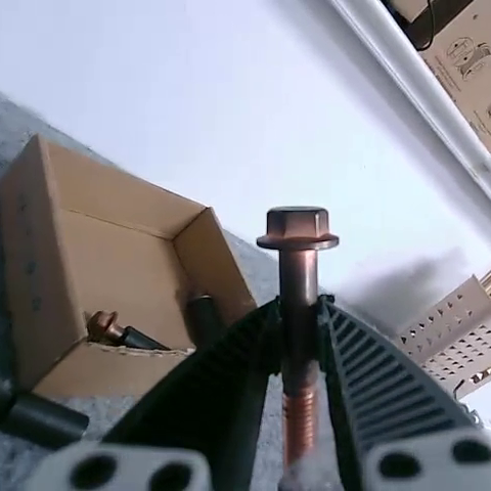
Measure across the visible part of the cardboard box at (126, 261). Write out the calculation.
Real size ≈ 15.7 cm
Edge pixels: (5, 273), (230, 252)
Size in pixels = √((230 − 5)² + (273 − 252)²) = 226 px
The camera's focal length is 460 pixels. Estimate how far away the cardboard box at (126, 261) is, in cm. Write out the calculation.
Distance = focal length × real size ÷ size in pixels = 460 × 15.7 ÷ 226 = 32.0 cm
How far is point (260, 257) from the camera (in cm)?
53.4
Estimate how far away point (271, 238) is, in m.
0.13
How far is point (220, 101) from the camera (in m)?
0.43
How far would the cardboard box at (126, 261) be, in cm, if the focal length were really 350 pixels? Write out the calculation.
Distance = focal length × real size ÷ size in pixels = 350 × 15.7 ÷ 226 = 24.3 cm
